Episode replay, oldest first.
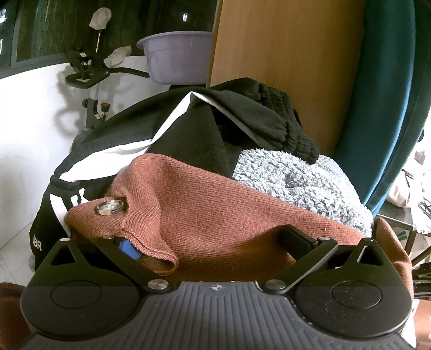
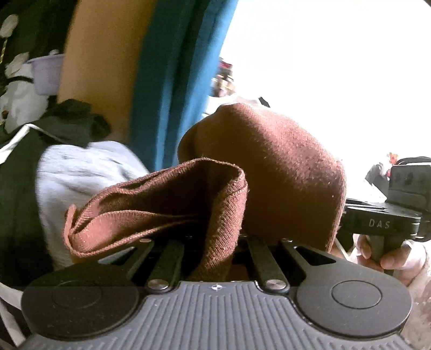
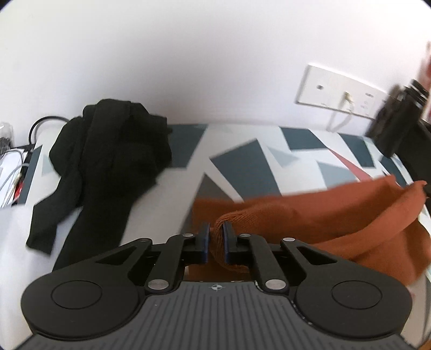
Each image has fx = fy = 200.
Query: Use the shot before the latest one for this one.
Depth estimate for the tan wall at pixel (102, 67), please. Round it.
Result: 17 inches
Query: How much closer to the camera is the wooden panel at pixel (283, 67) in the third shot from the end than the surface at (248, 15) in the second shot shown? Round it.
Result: 23 inches
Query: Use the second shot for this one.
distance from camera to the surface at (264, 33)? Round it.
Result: 38 inches
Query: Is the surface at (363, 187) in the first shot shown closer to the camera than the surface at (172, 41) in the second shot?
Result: Yes
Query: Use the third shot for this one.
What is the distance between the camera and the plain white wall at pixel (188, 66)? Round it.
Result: 12 inches
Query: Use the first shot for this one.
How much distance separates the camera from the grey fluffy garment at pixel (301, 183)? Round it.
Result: 7 inches
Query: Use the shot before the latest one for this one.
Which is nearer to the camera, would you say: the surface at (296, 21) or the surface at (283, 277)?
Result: The surface at (283, 277)
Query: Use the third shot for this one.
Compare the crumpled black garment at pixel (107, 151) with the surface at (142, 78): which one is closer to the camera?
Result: The crumpled black garment at pixel (107, 151)
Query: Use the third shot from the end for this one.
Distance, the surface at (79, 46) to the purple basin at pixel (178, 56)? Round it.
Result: 30 inches
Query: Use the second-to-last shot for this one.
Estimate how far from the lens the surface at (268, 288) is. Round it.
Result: 2 inches
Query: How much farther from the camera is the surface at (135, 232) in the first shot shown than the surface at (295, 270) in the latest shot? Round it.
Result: 1 inch
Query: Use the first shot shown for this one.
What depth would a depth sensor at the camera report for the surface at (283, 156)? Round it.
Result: 8 inches
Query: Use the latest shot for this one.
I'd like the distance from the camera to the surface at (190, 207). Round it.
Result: 11 inches
